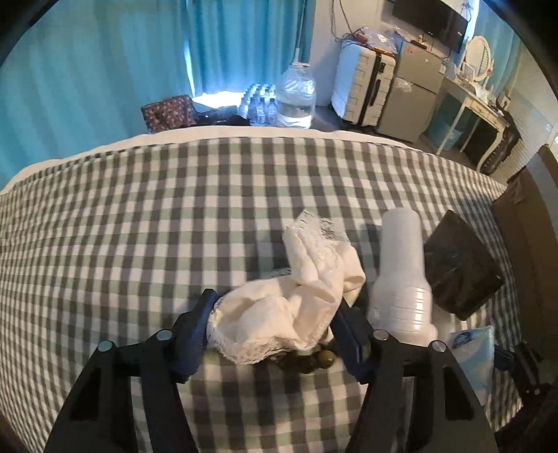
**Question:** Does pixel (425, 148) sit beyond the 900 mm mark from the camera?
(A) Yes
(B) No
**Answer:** A

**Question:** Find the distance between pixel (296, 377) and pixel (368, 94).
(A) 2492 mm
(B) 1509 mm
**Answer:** B

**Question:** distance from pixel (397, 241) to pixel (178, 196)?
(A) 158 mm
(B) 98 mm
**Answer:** A

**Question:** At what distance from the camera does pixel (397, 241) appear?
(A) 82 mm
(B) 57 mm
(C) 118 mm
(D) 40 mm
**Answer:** C

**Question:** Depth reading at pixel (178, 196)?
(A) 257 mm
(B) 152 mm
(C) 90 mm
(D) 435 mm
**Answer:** B

